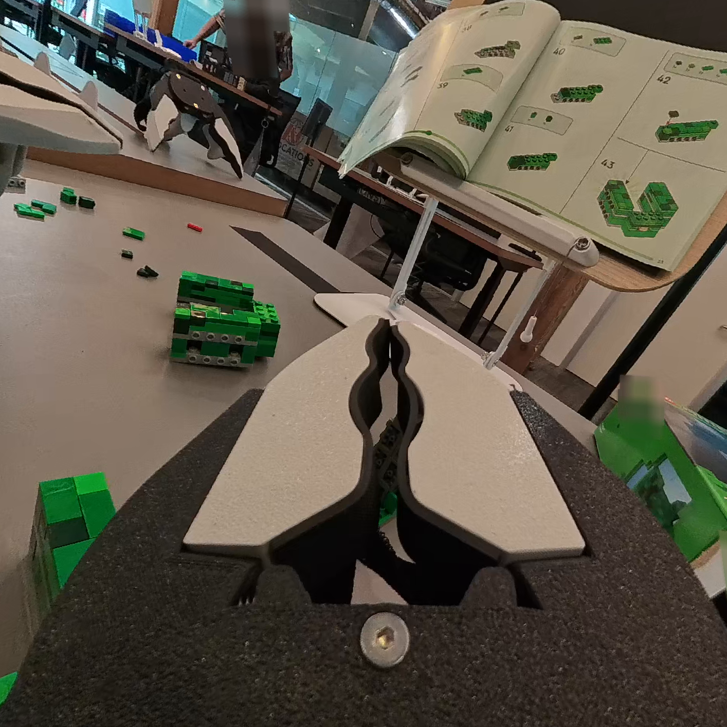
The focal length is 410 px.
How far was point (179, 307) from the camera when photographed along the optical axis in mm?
252

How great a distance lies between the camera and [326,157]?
202.0cm

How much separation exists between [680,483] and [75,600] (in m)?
0.31

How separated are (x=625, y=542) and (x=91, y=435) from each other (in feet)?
0.67

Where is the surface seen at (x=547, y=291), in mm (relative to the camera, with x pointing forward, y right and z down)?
(2302, 1074, -422)

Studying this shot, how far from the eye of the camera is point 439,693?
0.150 feet

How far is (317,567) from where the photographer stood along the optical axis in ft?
0.23

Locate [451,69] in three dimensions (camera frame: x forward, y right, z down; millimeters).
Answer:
(352, 79, -259)

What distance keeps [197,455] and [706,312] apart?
3892 millimetres

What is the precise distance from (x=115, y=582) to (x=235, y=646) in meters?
0.02

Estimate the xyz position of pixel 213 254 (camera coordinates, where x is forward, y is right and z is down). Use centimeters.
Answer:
(44.2, -15.4, -11.5)

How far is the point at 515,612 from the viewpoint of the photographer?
0.05 meters

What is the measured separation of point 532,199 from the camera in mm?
348

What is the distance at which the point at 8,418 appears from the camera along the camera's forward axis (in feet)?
0.60

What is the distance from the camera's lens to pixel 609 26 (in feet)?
1.13

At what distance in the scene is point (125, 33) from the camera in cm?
293.8

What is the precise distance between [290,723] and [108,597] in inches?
1.25
